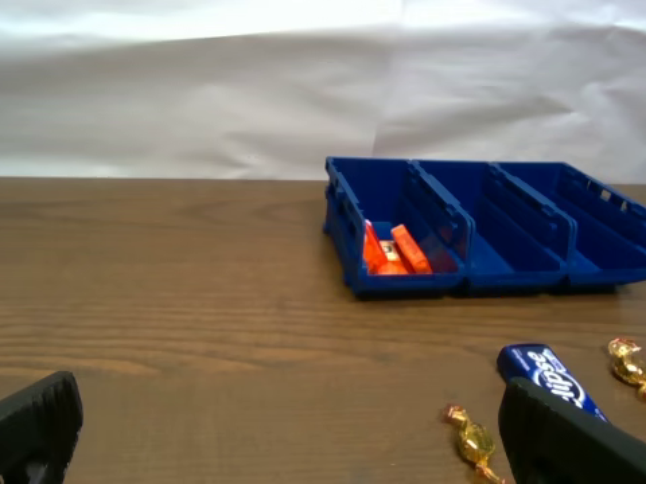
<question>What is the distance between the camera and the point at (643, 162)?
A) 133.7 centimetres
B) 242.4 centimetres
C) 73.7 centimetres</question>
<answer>C</answer>
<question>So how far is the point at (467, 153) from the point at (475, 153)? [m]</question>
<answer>0.013 metres</answer>
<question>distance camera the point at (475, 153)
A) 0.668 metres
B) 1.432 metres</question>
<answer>A</answer>
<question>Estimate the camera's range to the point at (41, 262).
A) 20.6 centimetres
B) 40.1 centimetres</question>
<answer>B</answer>
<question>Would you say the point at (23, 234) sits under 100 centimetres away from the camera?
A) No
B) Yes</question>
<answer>B</answer>
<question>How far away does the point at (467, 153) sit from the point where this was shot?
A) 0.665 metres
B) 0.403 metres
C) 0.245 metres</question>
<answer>A</answer>
